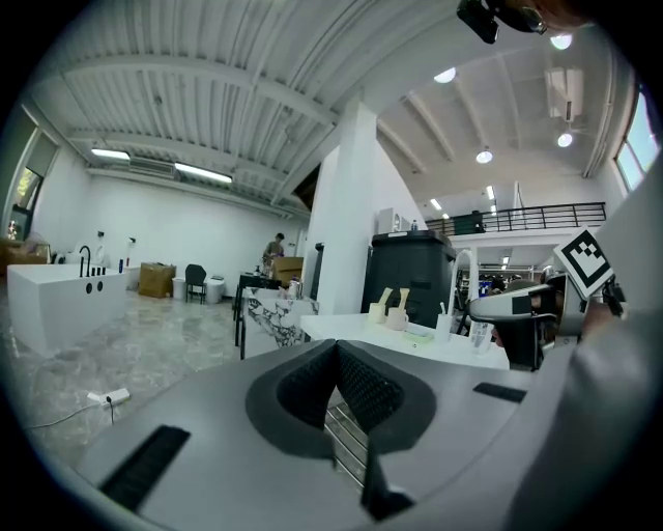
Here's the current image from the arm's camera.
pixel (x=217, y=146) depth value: 1.96 m.
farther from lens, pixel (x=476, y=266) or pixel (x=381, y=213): Pixel (x=381, y=213).
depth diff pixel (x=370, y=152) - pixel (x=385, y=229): -1.22 m.
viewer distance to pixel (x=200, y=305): 2.58 m.
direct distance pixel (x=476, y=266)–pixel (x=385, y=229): 2.12 m.
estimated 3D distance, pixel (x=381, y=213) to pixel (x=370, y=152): 1.43 m.
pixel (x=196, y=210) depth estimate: 2.95 m.
